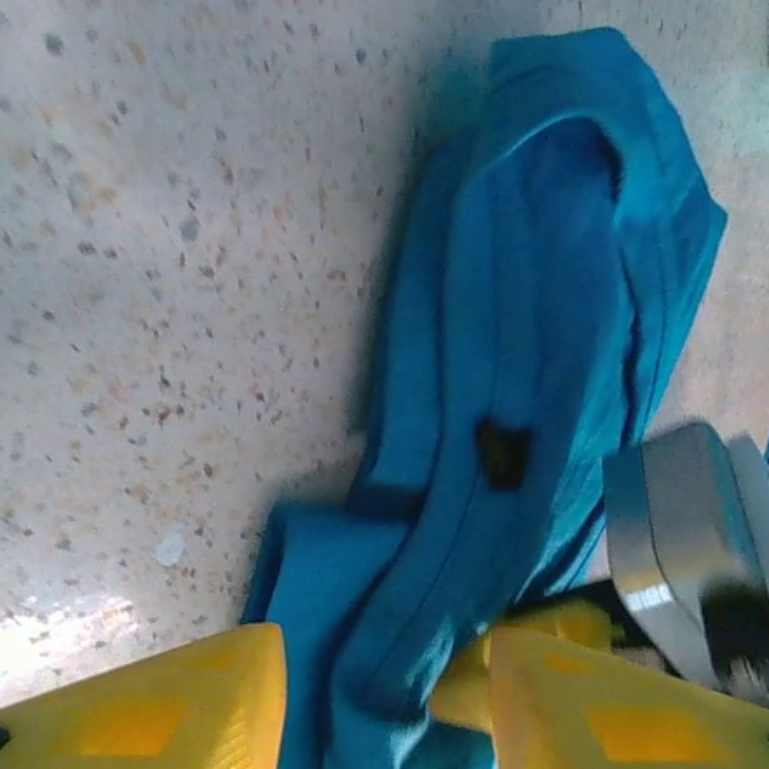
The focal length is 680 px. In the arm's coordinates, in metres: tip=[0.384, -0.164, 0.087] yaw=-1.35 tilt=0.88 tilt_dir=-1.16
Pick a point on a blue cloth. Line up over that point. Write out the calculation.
Blue cloth: pixel (560, 244)
Spot straight below the gripper: (109, 503)
Gap right in the picture ≈ 0.108 m
Gap up in the picture ≈ 0.047 m
Picture right, in the arm's axes = (cos(yaw), sin(yaw)) = (cos(-1.35), sin(-1.35)) = (0.219, -0.976)
Picture up, in the arm's axes = (-sin(yaw), cos(yaw)) = (0.976, 0.219)
Move = gap right × picture right + gap up × picture up = 0.108 × (0.219, -0.976) + 0.047 × (0.976, 0.219) = (0.070, -0.095) m
New position = tip + move = (0.384, -0.164) + (0.070, -0.095) = (0.454, -0.259) m
Length of the move = √(0.070² + (-0.095)²) = 0.118 m
Lined up to begin with (within 0.02 m)? 0.118 ≥ 0.02, so no
